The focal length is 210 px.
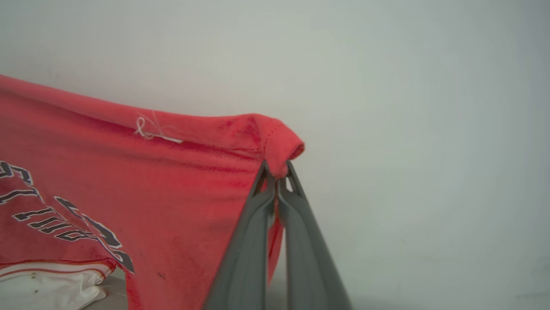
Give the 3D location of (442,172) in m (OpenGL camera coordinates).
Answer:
(0.204, -0.025, -0.248)

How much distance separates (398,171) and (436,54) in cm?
13.1

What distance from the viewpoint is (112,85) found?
0.825ft

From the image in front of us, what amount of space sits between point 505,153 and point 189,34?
1.226 feet

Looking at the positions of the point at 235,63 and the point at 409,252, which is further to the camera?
the point at 409,252

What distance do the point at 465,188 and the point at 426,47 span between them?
0.184 metres

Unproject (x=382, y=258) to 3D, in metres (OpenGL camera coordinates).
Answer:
(0.174, -0.169, -0.330)

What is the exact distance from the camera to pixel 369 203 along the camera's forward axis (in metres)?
0.283

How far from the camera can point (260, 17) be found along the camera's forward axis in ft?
0.656

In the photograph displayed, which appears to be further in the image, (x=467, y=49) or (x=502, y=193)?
(x=502, y=193)

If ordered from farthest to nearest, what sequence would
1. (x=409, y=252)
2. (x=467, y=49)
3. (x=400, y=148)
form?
(x=409, y=252) → (x=400, y=148) → (x=467, y=49)

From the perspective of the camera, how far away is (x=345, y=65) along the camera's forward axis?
209 millimetres

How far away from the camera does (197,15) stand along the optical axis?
0.675 feet

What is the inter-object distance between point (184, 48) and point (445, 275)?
1.655 ft

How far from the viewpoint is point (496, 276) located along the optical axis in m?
0.321

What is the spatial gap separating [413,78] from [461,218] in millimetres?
212

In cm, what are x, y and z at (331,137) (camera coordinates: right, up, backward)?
(6.8, 1.7, -24.6)

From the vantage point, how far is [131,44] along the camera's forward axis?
22.6cm

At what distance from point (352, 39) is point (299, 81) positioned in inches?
2.47

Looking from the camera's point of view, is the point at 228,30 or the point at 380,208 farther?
the point at 380,208

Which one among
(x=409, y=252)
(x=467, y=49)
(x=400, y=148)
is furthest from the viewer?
(x=409, y=252)

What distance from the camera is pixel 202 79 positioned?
0.768 feet

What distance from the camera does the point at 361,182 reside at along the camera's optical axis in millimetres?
269
